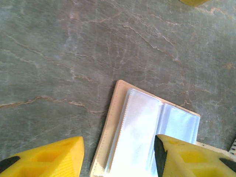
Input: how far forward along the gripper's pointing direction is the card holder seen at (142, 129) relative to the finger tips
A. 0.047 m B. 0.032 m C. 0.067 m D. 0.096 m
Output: C
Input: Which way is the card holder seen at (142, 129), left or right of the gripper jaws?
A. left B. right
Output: B
